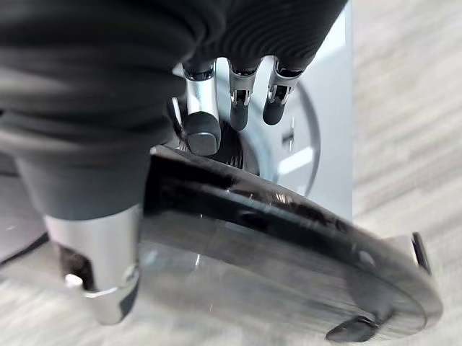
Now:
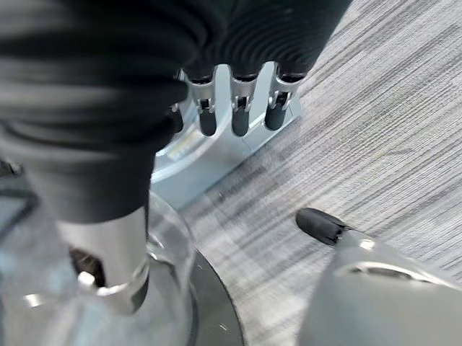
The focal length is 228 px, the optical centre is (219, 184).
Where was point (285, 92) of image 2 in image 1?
on the gripper
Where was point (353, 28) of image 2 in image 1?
[411, 161]
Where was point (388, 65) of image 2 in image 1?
[456, 204]
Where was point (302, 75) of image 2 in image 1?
on the gripper
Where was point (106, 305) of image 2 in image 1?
on the gripper
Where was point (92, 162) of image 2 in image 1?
on the gripper
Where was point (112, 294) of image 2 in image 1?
on the gripper
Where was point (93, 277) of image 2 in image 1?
on the gripper
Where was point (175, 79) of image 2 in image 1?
on the gripper
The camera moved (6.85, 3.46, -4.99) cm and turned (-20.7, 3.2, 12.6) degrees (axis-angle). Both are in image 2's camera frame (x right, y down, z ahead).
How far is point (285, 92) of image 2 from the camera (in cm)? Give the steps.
Same point in image 1: it moves with the camera, so can't triangulate
Estimated depth ≈ 14.2 cm
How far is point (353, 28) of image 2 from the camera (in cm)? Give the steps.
Same point in image 1: (411, 161)
Lens distortion: small
Corrected for the turn = (411, 161) rotated by (20.7, -3.2, -12.6) degrees = (396, 28)
Disparity in x = 396 - 353 = 43 px
Pixels from centre = 396 - 219 = 177 px
Depth = (focal length * move right - pixels from centre * move ahead) / disparity = (228 * 6.85 - 177 * (-4.99)) / 43 = (1561.8 - (-883.23)) / 43 = 2445.03 / 43 = 56.9 cm
